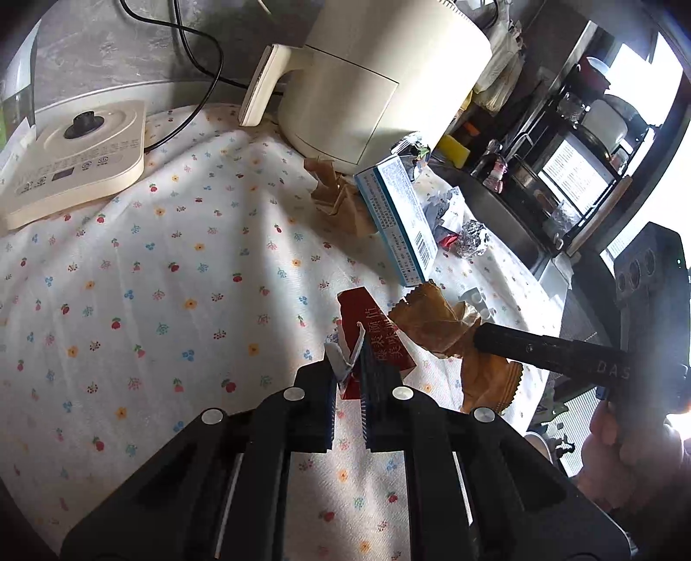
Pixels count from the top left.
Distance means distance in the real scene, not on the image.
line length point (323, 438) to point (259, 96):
0.318 m
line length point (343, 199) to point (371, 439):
0.179 m
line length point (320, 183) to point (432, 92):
0.168 m
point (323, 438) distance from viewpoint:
0.063 m
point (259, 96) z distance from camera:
0.239 m
